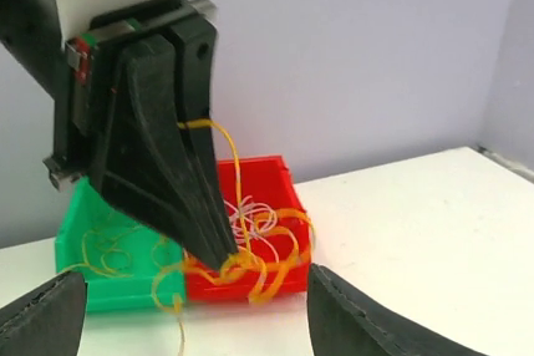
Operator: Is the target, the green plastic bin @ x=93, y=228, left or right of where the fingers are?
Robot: Left.
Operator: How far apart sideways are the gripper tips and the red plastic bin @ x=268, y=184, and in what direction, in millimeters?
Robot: Right 73 mm.
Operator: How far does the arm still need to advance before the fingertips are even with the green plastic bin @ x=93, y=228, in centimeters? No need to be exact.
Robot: 28 cm.
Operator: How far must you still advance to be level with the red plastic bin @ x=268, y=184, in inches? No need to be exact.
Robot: 12 in.
